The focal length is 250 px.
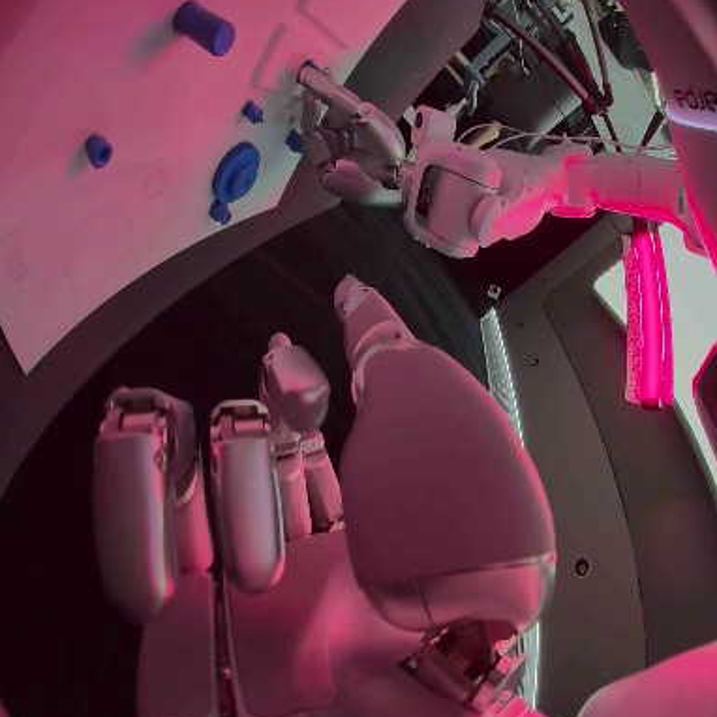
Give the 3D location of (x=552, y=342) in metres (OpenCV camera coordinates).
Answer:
(1.635, -0.136, 1.778)

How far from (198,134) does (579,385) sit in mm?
2078

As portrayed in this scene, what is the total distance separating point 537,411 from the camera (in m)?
1.551

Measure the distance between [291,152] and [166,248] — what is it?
20.3cm

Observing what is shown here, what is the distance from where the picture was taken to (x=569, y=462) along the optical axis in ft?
3.797

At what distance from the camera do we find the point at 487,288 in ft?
9.648

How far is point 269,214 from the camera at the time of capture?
421mm

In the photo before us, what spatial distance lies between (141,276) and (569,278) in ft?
9.834

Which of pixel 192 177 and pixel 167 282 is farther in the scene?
pixel 167 282

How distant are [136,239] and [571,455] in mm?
1878

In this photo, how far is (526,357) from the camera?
194.2cm

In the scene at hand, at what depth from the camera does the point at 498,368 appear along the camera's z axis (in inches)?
84.75

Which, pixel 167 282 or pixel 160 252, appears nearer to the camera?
pixel 160 252

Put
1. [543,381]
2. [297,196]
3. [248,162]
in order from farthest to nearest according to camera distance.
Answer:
1. [543,381]
2. [297,196]
3. [248,162]

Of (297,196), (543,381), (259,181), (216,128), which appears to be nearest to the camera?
(216,128)

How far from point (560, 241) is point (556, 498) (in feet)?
7.605

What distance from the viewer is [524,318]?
2245mm

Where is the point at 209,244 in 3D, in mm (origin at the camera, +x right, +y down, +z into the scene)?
(-206, -131, 306)

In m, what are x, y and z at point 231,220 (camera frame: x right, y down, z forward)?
(-0.169, -0.153, 0.301)

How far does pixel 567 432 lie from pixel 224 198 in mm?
1886

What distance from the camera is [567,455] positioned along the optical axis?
119.3cm

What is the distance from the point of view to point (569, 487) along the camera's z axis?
107.8 centimetres

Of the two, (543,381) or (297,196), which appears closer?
(297,196)
